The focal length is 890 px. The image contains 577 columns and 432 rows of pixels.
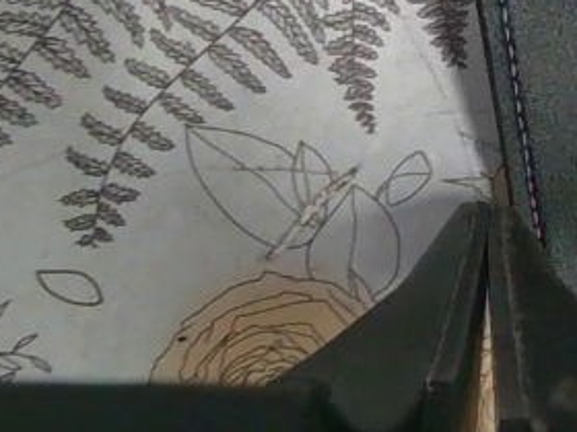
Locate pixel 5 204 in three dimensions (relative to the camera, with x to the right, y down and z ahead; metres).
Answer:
(-0.038, -0.002, 0.136)

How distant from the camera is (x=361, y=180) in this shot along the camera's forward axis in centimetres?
14.6

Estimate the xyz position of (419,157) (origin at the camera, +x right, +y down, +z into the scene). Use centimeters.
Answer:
(2.2, -1.0, 14.8)

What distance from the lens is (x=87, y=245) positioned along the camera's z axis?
0.455 feet

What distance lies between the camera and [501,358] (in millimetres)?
87

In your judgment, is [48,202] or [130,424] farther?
[48,202]

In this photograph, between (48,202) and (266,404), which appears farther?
(48,202)

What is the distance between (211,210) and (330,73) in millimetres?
28

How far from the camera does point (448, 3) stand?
146 millimetres

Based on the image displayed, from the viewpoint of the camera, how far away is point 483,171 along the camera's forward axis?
15.0cm

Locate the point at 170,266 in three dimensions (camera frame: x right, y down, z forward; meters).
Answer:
(-0.017, 0.007, 0.141)

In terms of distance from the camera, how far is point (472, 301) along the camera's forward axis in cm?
10.6

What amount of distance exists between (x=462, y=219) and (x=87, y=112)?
57mm

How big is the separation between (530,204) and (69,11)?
7.7 cm

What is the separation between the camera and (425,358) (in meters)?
0.086

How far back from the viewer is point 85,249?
5.46 inches

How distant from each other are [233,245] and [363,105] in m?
0.030

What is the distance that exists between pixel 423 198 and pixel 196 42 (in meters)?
0.044

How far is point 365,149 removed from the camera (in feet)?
0.478

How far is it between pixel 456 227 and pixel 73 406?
0.332ft
